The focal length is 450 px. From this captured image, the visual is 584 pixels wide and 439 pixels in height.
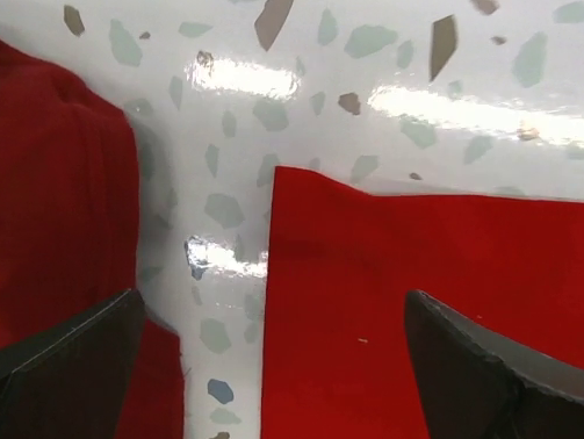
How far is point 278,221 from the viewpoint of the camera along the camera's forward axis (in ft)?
0.71

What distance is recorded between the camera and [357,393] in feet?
0.74

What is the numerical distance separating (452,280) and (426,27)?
0.11 meters

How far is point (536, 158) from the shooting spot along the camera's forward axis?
0.650 feet

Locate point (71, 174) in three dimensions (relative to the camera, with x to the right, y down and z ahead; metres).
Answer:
(-0.081, -0.016, 0.167)

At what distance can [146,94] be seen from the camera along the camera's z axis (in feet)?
0.69

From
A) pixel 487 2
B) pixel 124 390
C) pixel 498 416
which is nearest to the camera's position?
pixel 498 416

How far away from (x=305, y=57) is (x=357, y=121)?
36 mm

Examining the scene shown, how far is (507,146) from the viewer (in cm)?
19.9

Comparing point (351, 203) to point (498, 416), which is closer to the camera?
point (498, 416)

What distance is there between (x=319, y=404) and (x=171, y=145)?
149mm

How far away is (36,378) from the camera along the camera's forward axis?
0.09 m

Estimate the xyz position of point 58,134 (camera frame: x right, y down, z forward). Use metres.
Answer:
(-0.088, -0.032, 0.170)

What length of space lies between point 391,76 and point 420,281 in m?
0.10

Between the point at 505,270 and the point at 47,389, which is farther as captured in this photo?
the point at 505,270

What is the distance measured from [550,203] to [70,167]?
20.1 centimetres

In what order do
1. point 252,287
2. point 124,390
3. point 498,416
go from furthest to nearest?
point 252,287 → point 124,390 → point 498,416

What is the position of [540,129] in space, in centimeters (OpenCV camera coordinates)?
(10.9, -3.9, 19.6)

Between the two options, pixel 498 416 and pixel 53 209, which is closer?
pixel 498 416

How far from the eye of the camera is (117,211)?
7.15 inches

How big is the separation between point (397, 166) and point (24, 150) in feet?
0.49

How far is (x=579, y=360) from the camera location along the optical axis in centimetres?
21.1

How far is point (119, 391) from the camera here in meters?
0.13
